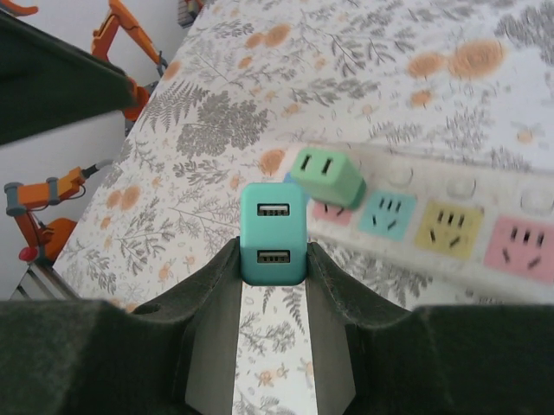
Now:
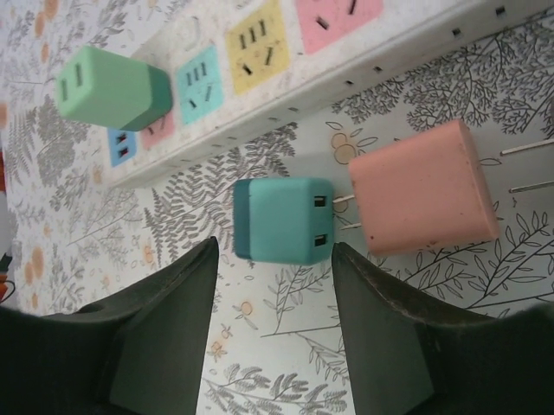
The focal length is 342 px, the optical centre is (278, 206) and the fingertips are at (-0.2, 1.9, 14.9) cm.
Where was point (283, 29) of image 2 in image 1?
[475, 235]
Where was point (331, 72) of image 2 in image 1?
[494, 287]
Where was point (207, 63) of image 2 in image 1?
[403, 206]
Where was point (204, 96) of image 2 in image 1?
[387, 224]
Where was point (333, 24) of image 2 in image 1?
[513, 263]
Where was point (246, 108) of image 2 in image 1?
[416, 258]
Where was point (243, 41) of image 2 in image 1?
[441, 217]
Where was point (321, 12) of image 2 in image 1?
[509, 249]
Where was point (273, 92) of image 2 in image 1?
[444, 266]
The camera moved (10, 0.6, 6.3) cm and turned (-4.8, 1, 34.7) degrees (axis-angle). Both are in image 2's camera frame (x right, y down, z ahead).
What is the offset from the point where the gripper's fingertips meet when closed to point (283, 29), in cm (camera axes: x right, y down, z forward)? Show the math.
Same point in image 1: (475, 235)
Lens distortion: small
Without the rotation = (475, 235) rotated by (4.8, -1, -34.7) degrees = (443, 92)
Parallax in x = 443 - 283 = 160 px
Pixels from centre = 443 - 278 = 165 px
Depth = (focal length * move right - pixels from centre * move ahead) / parallax = (342 * 10 - 165 * 6.3) / 160 = (3420 - 1039.5) / 160 = 2380.5 / 160 = 14.9 cm
Right of the camera = (x - centre x) * depth / focal length = (283 - 278) * 14.9 / 342 = 0.2 cm
Down from the camera = (y - centre y) * depth / focal length = (29 - 206) * 14.9 / 342 = -7.7 cm
From the fingertips = (right, down, depth) - fingertips = (0.2, -7.7, 14.9) - (-0.2, 1.9, 14.9) = (0.4, -9.6, 0.0) cm
If I closed now, would that point be between the fingertips? no
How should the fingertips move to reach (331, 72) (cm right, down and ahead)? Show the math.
Same point in image 1: (494, 287)
Lens distortion: small
Without the rotation = (494, 287) rotated by (4.8, -1, -34.7) degrees = (485, 125)
Parallax in x = 485 - 331 = 154 px
Pixels from centre = 485 - 278 = 207 px
Depth = (focal length * move right - pixels from centre * move ahead) / parallax = (342 * 10 - 207 * 6.3) / 154 = (3420 - 1304.1) / 154 = 2115.9 / 154 = 13.7 cm
Right of the camera = (x - centre x) * depth / focal length = (331 - 278) * 13.7 / 342 = 2.1 cm
Down from the camera = (y - centre y) * depth / focal length = (72 - 206) * 13.7 / 342 = -5.4 cm
From the fingertips = (right, down, depth) - fingertips = (2.1, -5.4, 13.7) - (-0.2, 1.9, 14.9) = (2.3, -7.3, -1.2) cm
If I closed now, would that point be between the fingertips? no
